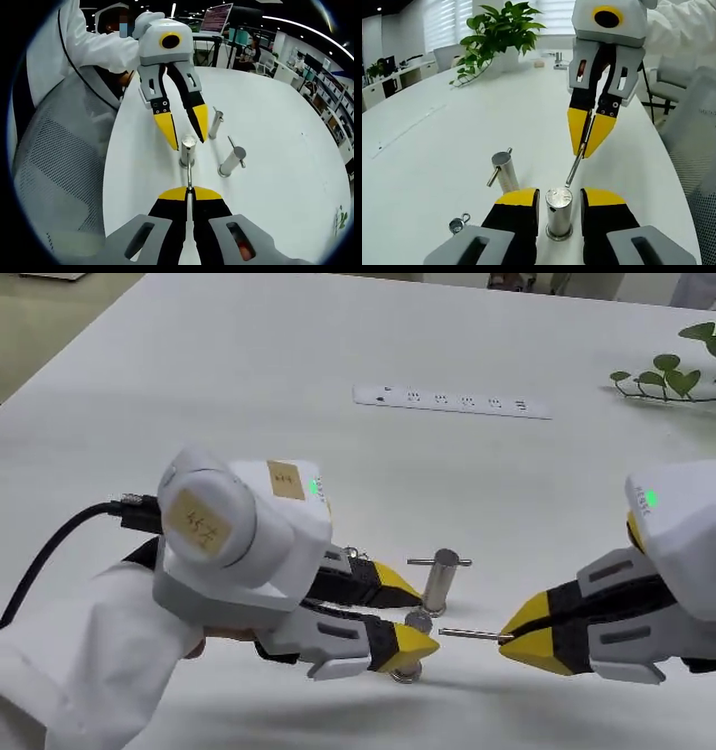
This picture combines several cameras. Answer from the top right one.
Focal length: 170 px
Find the depth of the spot at pixel (439, 169). Answer in a sentence.
Answer:
The depth of the spot at pixel (439, 169) is 0.237 m.
Out of the spot at pixel (521, 62) and the upright metal pin @ (558, 212), which is closer in? Answer in a sentence.
Answer:
Between the spot at pixel (521, 62) and the upright metal pin @ (558, 212), the one closer to the camera is the upright metal pin @ (558, 212).
Please identify which of the spot at pixel (437, 11) and the spot at pixel (529, 3) is nearest the camera. Answer in a sentence.
Answer:
Checking the spot at pixel (437, 11) against the spot at pixel (529, 3), the one with less depth is the spot at pixel (529, 3).
Which lies at a shorter distance from the camera: the spot at pixel (436, 157) or the spot at pixel (552, 89)? Answer in a sentence.
Answer:
Between the spot at pixel (436, 157) and the spot at pixel (552, 89), the one more in the foreground is the spot at pixel (436, 157).
Checking: how far is the spot at pixel (657, 24) from my camera right now? Answer in a sentence.
Answer:
The estimated depth of the spot at pixel (657, 24) from the camera is 0.156 m.
Give an estimate of the distance between the spot at pixel (521, 62) and the upright metal pin @ (558, 212). Answer in a sentence.
Answer:
A string stretched from the spot at pixel (521, 62) to the upright metal pin @ (558, 212) would measure 1.062 m.
how far between the spot at pixel (657, 24) and the spot at pixel (552, 89)
Answer in a sentence.
Answer:
The direct distance between the spot at pixel (657, 24) and the spot at pixel (552, 89) works out to 0.385 m.
